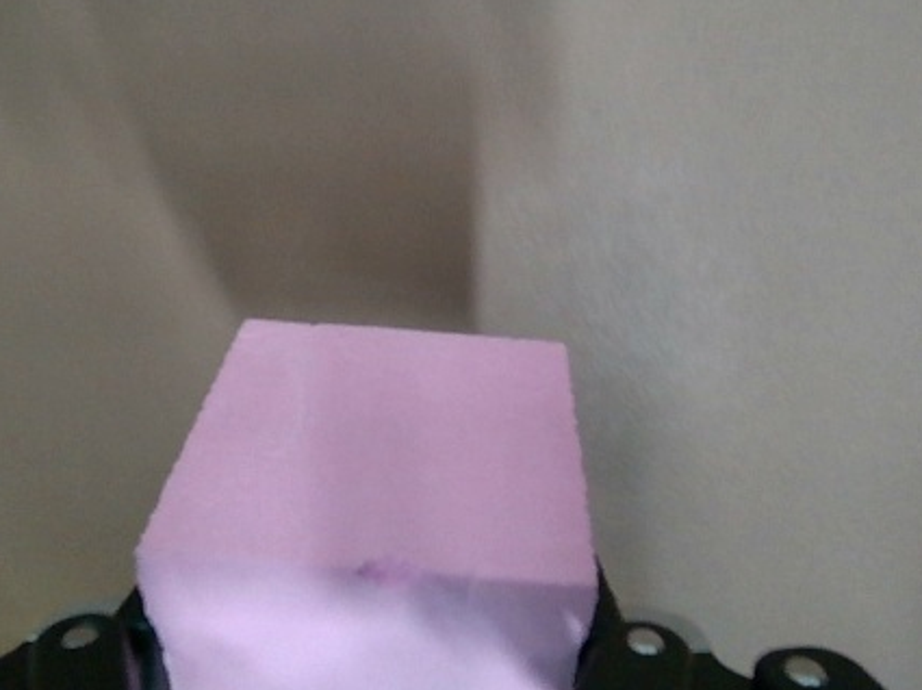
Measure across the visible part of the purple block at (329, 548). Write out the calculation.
Real span ≈ 6.0 cm
Edge pixels: (139, 548), (591, 548)
Apparent span = 591 - 139 = 452 px
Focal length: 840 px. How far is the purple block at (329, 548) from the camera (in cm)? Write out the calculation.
Depth = focal length × real span / apparent span = 840 × 6.0 / 452 = 11.2 cm
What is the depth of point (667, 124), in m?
0.206
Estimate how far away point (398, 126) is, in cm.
20.8
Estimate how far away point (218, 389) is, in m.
0.139
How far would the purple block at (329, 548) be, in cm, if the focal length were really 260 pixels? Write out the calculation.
Depth = focal length × real span / apparent span = 260 × 6.0 / 452 = 3.5 cm
